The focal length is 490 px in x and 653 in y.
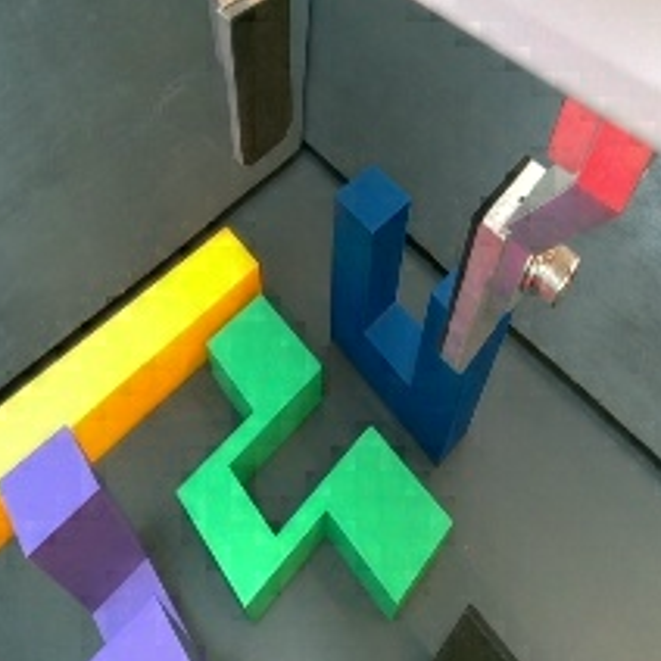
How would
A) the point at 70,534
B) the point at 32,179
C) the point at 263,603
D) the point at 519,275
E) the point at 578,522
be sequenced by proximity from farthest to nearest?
the point at 32,179, the point at 578,522, the point at 263,603, the point at 70,534, the point at 519,275

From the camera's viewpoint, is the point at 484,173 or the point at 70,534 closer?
the point at 70,534

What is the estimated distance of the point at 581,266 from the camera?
12.23 inches

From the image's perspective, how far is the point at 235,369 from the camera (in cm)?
29.7

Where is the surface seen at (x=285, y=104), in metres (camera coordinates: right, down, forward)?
(-0.013, -0.050, 0.142)

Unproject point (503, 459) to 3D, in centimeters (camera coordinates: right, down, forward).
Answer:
(10.8, 6.0, 30.6)

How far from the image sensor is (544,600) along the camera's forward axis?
0.881 ft

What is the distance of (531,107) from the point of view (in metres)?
0.279

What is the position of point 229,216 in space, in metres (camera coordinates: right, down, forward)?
(-0.083, -0.070, 0.399)

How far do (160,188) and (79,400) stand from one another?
141 millimetres

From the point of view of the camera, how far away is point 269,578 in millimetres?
244

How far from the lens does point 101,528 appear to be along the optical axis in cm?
20.2

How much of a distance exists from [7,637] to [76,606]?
0.035 metres

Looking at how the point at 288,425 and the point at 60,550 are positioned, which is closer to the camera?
the point at 60,550

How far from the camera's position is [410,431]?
310 millimetres

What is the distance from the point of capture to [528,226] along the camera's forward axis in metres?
0.102

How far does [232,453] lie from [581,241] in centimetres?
23.5

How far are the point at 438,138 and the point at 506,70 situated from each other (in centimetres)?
6.2

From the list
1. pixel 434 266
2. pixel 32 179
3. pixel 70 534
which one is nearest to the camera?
pixel 70 534

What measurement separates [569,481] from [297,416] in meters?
0.169

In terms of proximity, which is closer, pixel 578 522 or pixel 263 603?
pixel 263 603

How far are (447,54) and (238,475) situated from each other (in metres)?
0.233

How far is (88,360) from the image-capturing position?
29.0cm
